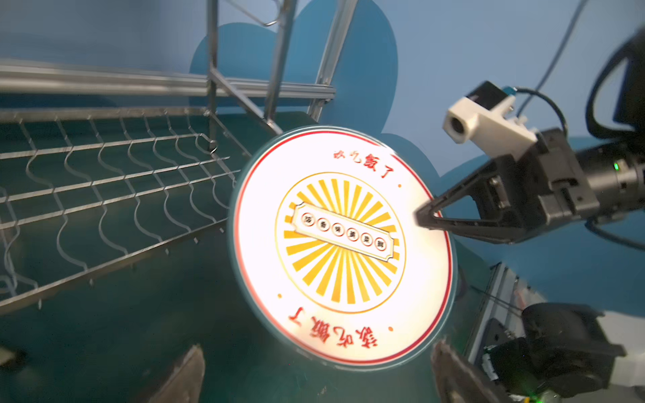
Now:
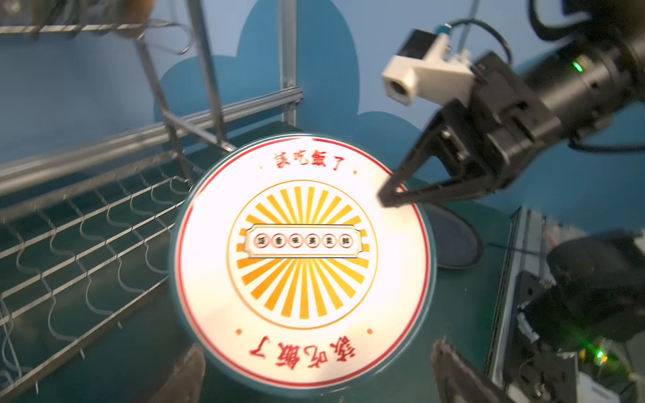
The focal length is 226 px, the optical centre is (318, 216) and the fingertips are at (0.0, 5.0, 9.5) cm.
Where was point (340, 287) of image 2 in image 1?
[370, 283]
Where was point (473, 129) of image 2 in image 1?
[519, 186]
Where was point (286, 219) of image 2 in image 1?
[332, 207]
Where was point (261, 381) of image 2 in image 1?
[298, 344]
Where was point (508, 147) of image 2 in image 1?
[553, 212]
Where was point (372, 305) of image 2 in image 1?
[395, 307]
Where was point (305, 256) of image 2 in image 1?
[344, 246]
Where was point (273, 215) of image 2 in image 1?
[322, 200]
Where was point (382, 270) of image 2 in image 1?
[407, 279]
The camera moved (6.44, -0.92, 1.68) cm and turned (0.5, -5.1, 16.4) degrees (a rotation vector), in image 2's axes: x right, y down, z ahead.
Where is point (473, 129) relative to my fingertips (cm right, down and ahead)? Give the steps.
Match in image 1: (519, 186)
Lens distortion: small
Without the rotation = (519, 186) rotated by (-0.5, 5.1, -16.4) degrees = (539, 122)
Parallax in x = 539 - 473 = 66 px
Pixels from centre = 539 - 318 = 221 px
Depth = (focal length · move right - pixels from centre · move ahead) / parallax = (226 · 6.44 - 221 · 1.68) / 66 = (1455.44 - 371.28) / 66 = 1084.16 / 66 = 16.4 cm
Right of the camera ≈ 11.2 cm
Down from the camera ≈ -6.0 cm
Offset = (right, down, depth) - fingertips = (11.2, -6.0, 16.4) - (0.0, 5.0, 9.5) = (11.2, -11.0, 6.9) cm
Between the fingers? no
